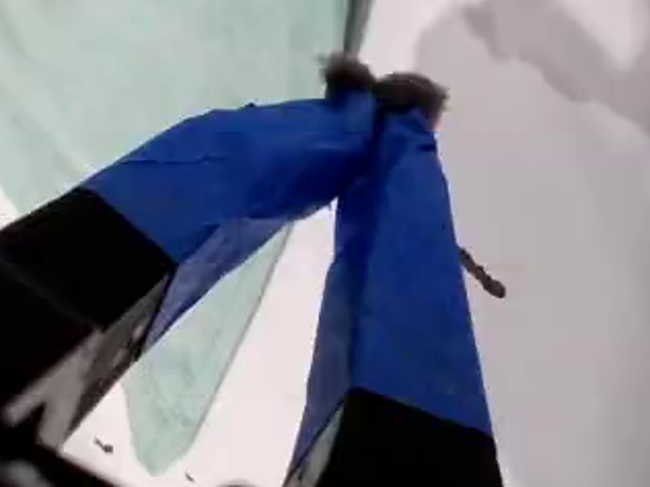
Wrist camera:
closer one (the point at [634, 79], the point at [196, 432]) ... point at [634, 79]
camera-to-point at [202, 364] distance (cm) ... 28
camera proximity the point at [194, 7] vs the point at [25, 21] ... point at [194, 7]
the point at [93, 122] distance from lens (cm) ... 29
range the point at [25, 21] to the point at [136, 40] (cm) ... 6
